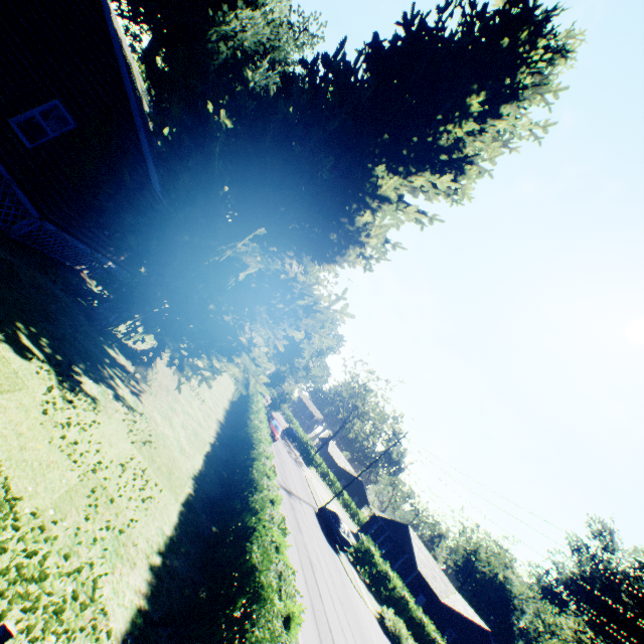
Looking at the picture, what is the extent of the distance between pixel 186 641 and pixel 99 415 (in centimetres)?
508

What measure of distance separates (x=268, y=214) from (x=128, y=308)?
6.17 meters

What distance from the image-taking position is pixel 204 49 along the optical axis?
79.6ft

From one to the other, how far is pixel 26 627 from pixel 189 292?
24.0ft

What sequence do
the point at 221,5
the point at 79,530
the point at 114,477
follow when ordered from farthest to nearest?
the point at 221,5 → the point at 114,477 → the point at 79,530

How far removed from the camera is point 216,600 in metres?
5.72

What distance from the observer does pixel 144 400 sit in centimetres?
1088

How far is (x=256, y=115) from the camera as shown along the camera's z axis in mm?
10383

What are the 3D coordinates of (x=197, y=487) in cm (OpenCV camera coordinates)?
(-393, 524, 1020)

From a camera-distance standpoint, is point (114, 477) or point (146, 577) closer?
point (146, 577)

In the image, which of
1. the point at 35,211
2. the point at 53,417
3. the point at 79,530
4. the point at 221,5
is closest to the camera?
the point at 79,530

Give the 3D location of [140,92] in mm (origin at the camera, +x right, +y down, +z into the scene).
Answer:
(-6808, -8619, 12070)

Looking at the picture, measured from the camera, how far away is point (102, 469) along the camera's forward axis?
6609mm

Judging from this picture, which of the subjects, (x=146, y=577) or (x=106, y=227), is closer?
(x=146, y=577)

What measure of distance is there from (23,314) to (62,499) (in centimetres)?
494

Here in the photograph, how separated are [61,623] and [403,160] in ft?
45.2

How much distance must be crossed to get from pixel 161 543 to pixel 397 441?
100 feet

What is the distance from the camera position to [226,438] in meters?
17.6

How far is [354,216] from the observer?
41.3 ft

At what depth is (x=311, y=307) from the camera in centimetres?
1102

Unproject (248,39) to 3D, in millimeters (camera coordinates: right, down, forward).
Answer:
(-5757, -21969, 25062)

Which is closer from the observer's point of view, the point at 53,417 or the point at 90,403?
the point at 53,417

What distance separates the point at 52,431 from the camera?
20.0 ft
